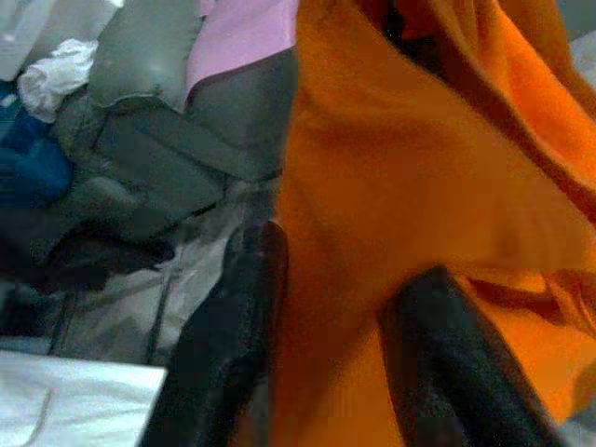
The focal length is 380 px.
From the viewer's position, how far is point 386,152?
3.53 inches

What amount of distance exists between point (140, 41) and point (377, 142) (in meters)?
0.934

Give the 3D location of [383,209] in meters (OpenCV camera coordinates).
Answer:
(0.018, -0.003, 0.082)

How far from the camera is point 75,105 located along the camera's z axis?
88.3cm

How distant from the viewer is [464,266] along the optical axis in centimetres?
7.4

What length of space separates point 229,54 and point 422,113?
0.770 metres

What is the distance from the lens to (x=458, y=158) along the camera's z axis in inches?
3.14

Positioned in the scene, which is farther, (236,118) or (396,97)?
(236,118)

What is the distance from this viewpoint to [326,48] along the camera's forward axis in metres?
0.118

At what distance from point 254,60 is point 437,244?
2.413 feet

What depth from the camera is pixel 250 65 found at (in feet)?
2.415

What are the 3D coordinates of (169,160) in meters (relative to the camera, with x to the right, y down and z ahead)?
(-0.356, -0.168, 1.029)

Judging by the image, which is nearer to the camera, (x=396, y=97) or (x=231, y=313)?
(x=231, y=313)

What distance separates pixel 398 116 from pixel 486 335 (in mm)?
54

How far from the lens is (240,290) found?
6.6cm

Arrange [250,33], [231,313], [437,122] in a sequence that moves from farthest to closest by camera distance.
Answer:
[250,33] → [437,122] → [231,313]

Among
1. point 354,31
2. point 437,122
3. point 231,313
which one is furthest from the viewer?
point 354,31

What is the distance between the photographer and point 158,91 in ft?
2.682

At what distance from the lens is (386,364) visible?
0.074 m

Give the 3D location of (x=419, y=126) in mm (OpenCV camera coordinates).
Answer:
(28, -22, 87)

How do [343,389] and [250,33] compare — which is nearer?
[343,389]

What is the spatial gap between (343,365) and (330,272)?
0.019m

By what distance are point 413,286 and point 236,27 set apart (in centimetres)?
87.2
